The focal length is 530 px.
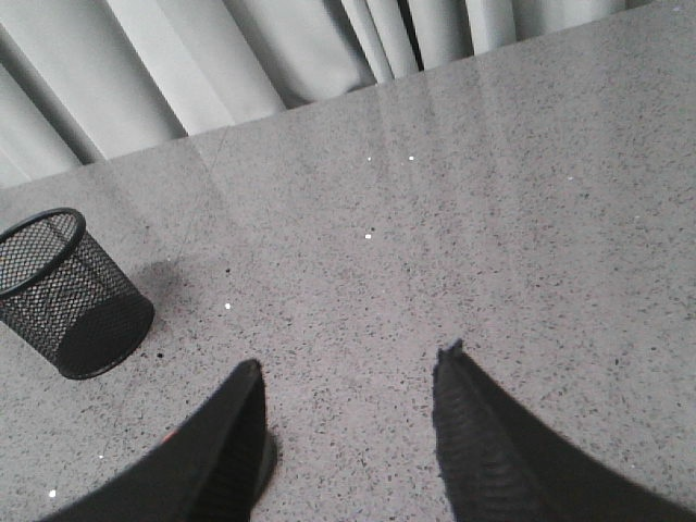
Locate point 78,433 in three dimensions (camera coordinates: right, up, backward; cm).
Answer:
(-18.0, -12.1, -35.4)

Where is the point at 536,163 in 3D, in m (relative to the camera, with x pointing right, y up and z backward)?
(0.139, 0.065, -0.404)

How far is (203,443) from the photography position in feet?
0.259

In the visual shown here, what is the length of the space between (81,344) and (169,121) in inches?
15.06

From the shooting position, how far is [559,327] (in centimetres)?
29.6

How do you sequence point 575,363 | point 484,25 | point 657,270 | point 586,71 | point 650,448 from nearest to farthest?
1. point 650,448
2. point 575,363
3. point 657,270
4. point 586,71
5. point 484,25

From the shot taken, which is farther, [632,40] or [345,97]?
[345,97]

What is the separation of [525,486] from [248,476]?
49 millimetres

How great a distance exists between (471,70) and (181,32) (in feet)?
1.009

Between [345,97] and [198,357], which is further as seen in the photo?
[345,97]

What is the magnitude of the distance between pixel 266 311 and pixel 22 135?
1.580ft

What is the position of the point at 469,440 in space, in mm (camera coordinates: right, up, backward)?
(19, -32, -89)

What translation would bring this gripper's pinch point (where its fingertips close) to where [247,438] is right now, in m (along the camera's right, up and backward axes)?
(-0.019, -0.001, 0.025)

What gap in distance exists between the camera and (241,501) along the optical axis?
0.089 meters

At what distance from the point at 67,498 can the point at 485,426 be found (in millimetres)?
327

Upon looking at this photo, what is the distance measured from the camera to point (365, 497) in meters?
0.263

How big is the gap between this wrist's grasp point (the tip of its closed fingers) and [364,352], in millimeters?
213

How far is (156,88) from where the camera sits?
658mm

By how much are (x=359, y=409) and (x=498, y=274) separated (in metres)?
0.122

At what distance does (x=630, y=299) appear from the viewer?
29.5 centimetres

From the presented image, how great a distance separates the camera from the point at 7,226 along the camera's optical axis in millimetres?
630

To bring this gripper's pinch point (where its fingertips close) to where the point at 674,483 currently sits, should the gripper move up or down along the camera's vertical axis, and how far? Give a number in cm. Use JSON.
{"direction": "down", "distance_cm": 6.6}

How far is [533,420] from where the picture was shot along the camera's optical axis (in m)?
0.084

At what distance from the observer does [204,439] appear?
0.080 m

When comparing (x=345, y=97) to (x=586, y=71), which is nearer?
(x=586, y=71)

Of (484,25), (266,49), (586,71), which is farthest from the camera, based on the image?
(266,49)

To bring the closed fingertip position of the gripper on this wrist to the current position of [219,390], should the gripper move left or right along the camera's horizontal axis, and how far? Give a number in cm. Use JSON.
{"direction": "left", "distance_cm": 2.5}
